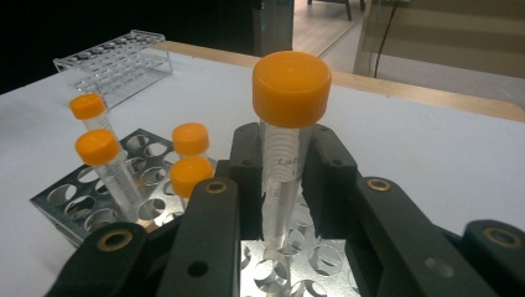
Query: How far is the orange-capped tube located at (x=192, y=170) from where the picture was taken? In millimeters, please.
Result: The depth is 131 millimeters.
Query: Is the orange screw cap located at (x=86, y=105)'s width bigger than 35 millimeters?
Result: no
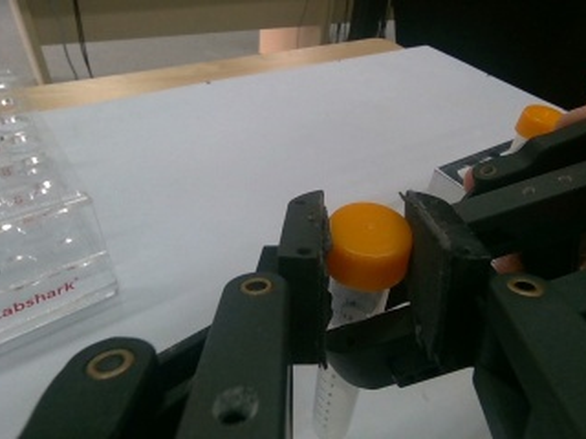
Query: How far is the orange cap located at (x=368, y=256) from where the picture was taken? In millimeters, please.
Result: The depth is 89 millimeters.
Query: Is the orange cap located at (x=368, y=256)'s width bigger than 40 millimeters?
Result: no
